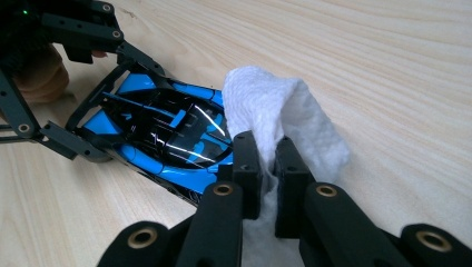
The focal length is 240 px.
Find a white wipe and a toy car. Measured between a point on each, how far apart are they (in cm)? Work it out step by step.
White wipe: pixel (273, 108), depth: about 9.3 cm
Toy car: pixel (158, 125), depth: about 14.3 cm
Offset across the image: about 6.0 cm
Depth offset = 14.3 - 9.3 = 5.0 cm
Total distance = sqrt(offset across the image^2 + depth offset^2) = sqrt(6.0^2 + 5.0^2) = 7.8 cm
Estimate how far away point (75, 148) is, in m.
0.145
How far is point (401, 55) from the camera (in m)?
0.146
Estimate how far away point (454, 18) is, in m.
0.149
